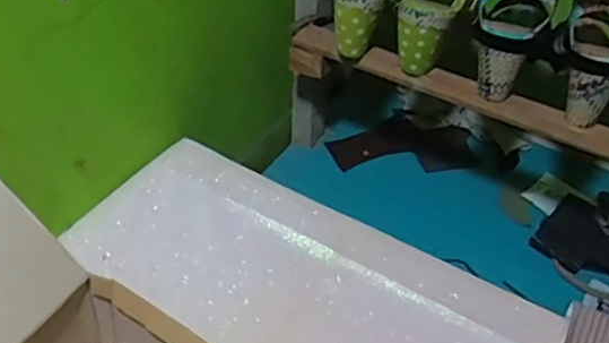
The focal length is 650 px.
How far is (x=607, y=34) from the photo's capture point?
0.782m

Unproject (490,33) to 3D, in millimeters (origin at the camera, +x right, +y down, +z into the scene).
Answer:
(197, -146, 689)

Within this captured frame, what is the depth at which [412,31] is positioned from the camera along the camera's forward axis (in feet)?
2.388

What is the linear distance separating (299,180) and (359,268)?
0.316 m

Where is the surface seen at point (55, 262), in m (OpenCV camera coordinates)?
(-0.207, 0.075, 0.543)

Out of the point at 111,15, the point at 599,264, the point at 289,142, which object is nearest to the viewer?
the point at 111,15

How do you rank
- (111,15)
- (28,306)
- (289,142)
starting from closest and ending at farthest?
(28,306), (111,15), (289,142)

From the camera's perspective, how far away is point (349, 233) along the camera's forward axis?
28.35 inches

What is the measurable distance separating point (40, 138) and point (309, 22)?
1.304 ft

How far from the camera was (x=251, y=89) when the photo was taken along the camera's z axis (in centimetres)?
99.0

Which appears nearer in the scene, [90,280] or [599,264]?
[90,280]

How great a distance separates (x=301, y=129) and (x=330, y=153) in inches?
2.33

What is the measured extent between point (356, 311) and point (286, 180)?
1.196 ft

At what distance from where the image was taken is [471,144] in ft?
3.508

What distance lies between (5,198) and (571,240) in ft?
2.274

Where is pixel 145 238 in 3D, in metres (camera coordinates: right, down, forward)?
(-0.179, 0.075, 0.732)

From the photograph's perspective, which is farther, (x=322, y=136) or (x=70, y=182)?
(x=322, y=136)

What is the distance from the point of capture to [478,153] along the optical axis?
1.061 m

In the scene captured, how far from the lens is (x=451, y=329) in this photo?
64.7cm

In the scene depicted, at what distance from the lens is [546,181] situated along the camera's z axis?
1.004 metres

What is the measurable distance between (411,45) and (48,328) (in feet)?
1.568

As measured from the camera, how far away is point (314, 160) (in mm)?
1004
